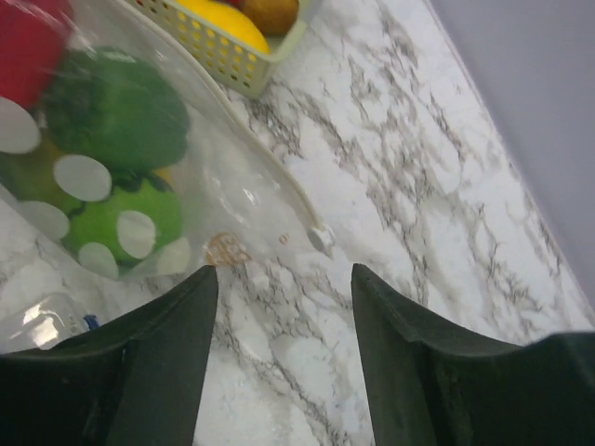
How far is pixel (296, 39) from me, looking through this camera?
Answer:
Around 350 mm.
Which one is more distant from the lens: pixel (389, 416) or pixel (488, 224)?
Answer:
Pixel (488, 224).
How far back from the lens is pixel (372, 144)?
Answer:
Around 443 mm.
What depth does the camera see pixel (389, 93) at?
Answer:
Around 470 mm.
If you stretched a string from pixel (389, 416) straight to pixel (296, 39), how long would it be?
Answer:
Around 344 mm.
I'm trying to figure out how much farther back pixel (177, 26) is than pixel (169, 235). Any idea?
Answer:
Around 129 mm.
